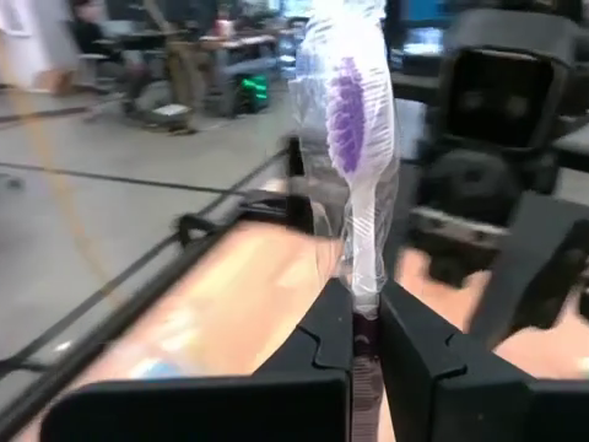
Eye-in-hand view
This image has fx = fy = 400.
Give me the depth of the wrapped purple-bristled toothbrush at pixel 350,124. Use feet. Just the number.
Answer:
0.3
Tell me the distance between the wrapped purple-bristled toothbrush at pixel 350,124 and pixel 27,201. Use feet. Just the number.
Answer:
11.7
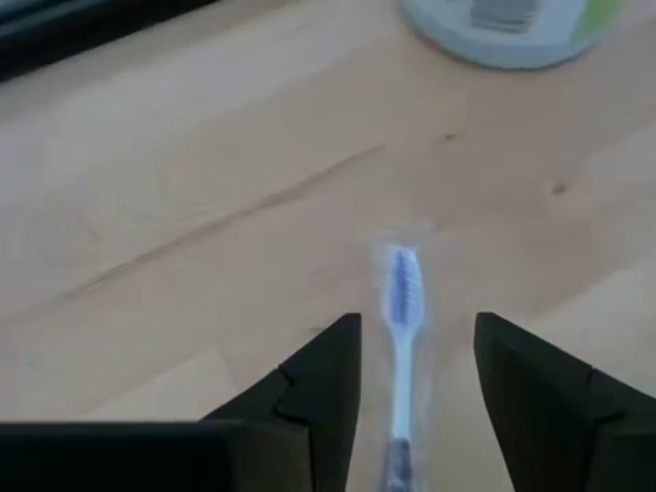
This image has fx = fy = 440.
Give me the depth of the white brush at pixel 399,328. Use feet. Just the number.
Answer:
0.5
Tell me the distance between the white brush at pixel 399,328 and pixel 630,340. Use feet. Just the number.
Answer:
0.3
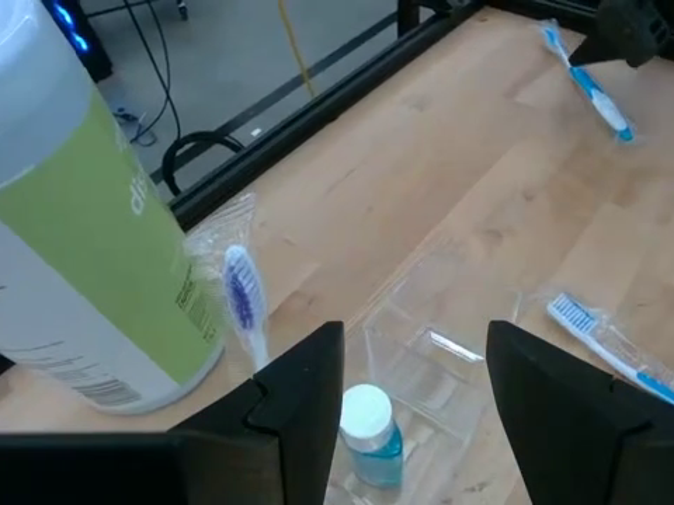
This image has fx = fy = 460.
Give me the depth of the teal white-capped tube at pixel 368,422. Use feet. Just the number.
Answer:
0.6
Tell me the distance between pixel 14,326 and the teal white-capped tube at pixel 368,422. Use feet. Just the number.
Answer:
0.5
